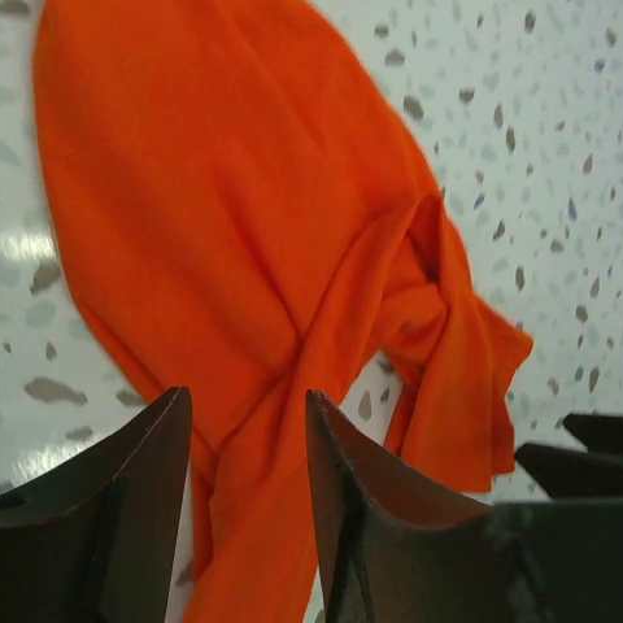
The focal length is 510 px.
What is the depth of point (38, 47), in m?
0.25
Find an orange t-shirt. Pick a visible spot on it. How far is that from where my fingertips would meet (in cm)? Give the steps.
Where the fingertips would meet: at (246, 399), depth ≈ 14.8 cm
Orange t-shirt: at (240, 219), depth ≈ 28.1 cm
Forward = object depth - fingertip depth = 28.1 - 14.8 = 13.3 cm
Right of the fingertips ≈ -1.1 cm
Down from the fingertips ≈ -7.7 cm
Distance = sqrt(forward^2 + right^2 + down^2) = sqrt(13.3^2 + (-1.1)^2 + (-7.7)^2) = 15.4 cm
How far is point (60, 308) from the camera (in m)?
0.26
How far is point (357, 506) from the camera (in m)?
0.07
